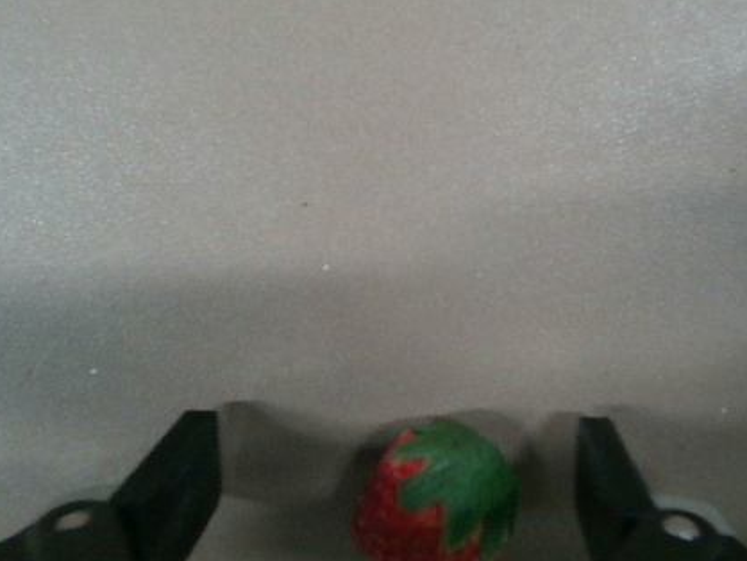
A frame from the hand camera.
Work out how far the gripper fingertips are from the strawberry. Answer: 3.7 cm
